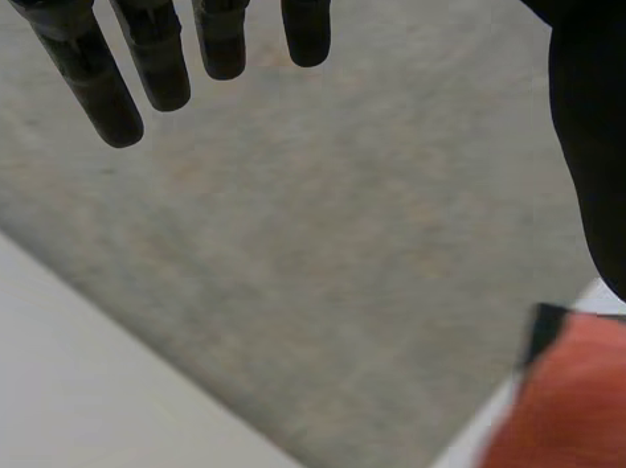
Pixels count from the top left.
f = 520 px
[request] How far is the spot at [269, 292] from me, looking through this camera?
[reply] Close to 21.4 in.
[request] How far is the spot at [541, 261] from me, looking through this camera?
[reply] Close to 21.4 in.
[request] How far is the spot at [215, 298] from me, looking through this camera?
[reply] Close to 21.5 in.
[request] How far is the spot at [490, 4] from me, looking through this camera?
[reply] Close to 20.5 in.
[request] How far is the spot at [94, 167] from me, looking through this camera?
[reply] Close to 21.0 in.
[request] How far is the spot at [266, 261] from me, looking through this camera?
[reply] Close to 21.3 in.
